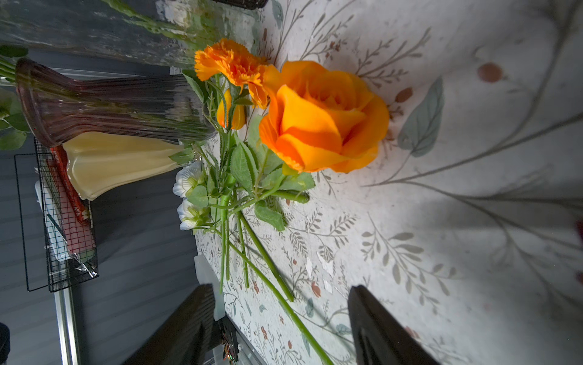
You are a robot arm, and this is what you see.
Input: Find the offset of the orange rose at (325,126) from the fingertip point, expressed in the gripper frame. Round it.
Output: Right 2 cm; up 7 cm; forward 3 cm.
